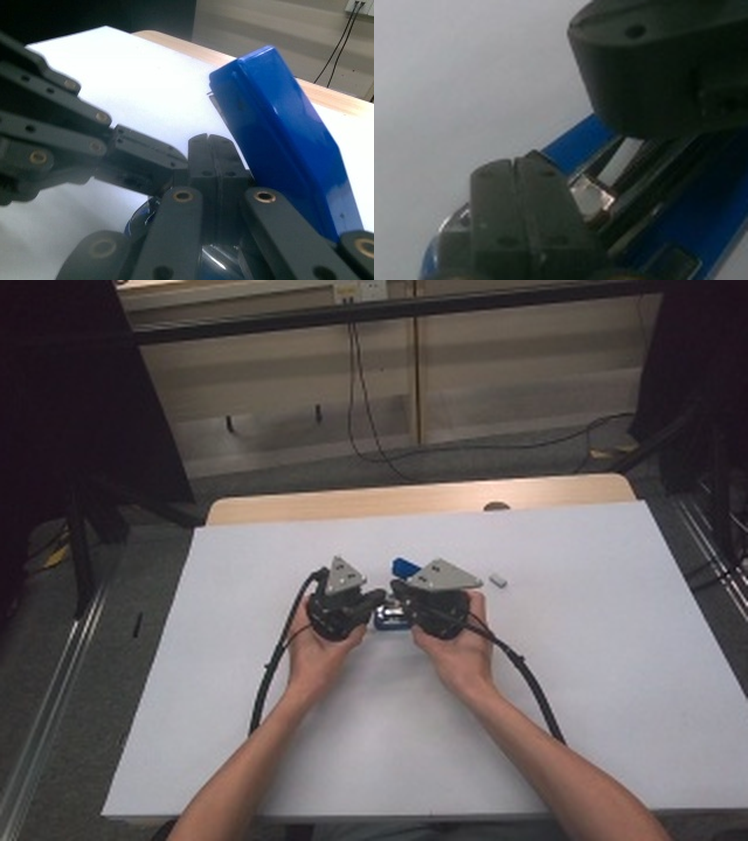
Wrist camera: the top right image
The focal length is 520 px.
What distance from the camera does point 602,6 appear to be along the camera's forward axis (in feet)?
0.304

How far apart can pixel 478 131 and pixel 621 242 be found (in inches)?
2.98

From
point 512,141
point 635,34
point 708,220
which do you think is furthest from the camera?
point 512,141

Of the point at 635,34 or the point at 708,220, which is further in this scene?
the point at 708,220

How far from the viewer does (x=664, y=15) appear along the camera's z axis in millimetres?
86

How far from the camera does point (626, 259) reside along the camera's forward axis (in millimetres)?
117

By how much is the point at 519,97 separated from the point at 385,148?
51 mm

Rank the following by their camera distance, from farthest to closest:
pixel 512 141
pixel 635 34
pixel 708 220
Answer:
pixel 512 141
pixel 708 220
pixel 635 34

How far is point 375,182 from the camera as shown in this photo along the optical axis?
0.503 feet

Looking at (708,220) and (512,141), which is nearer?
(708,220)

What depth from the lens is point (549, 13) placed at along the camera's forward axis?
223mm

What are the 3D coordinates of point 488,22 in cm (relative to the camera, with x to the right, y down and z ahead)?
(-3.0, -4.8, 21.5)

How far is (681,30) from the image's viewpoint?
82 millimetres

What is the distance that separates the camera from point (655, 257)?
12.7cm

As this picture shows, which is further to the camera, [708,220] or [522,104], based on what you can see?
[522,104]

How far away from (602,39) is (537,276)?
0.040 metres

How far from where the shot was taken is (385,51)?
19.7cm

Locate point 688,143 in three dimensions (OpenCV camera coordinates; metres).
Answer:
(0.031, 0.001, 0.139)

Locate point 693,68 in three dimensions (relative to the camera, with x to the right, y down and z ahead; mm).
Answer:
(19, -11, 85)

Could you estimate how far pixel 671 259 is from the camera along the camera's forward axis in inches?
5.00

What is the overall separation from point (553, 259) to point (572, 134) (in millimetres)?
100
